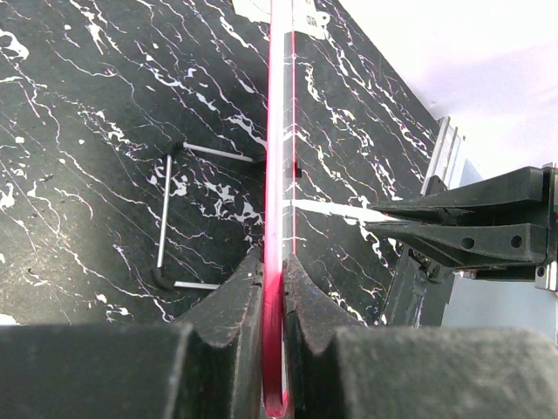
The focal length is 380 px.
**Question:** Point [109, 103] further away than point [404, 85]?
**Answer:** no

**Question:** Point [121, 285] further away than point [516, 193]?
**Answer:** yes

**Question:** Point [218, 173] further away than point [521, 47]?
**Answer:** no

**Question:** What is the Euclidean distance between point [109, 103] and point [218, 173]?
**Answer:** 13.2 cm

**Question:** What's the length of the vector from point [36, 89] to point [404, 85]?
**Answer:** 63.7 cm

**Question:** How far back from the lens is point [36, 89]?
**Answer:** 34.2 cm

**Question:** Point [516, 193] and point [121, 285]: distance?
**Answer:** 31.8 cm

